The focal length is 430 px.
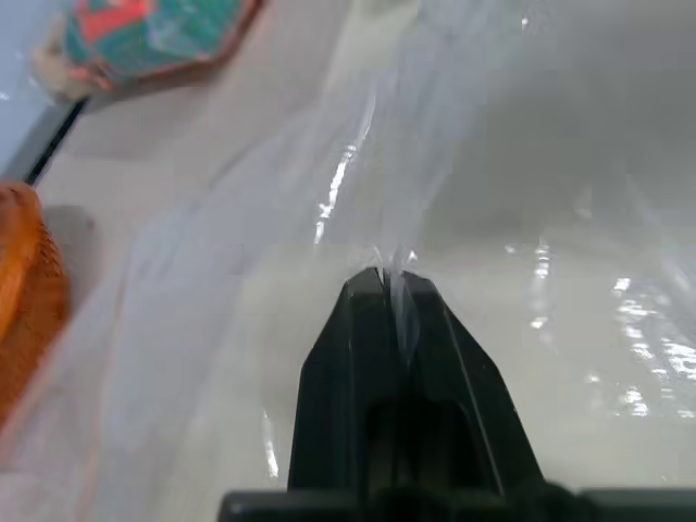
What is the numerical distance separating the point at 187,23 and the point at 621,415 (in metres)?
0.367

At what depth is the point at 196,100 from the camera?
390mm

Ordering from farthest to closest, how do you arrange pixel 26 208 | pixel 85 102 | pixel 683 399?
pixel 85 102
pixel 26 208
pixel 683 399

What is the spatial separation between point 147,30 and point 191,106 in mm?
73

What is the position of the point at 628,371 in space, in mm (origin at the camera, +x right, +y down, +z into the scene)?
(93, 36, 140)

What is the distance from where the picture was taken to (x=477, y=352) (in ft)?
0.228

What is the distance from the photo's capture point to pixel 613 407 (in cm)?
13.7

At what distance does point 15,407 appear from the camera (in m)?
0.245

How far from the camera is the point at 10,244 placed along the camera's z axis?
24.1cm

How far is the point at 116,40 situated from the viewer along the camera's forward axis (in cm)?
34.7

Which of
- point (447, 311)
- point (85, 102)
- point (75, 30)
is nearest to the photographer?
point (447, 311)

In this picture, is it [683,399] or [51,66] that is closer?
[683,399]

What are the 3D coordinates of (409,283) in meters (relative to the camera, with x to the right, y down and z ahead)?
(0.012, 0.004, 0.084)

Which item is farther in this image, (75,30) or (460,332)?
(75,30)

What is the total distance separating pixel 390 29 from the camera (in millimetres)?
298

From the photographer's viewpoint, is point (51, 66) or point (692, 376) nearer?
point (692, 376)

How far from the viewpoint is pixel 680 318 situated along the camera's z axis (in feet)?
0.459

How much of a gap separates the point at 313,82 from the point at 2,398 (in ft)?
0.912

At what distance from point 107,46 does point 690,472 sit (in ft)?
1.489

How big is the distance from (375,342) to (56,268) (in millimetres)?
286

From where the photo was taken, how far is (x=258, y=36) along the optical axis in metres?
0.389

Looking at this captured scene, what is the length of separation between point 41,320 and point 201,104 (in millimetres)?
223

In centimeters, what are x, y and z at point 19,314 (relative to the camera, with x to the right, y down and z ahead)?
(-18.1, 2.9, 23.3)
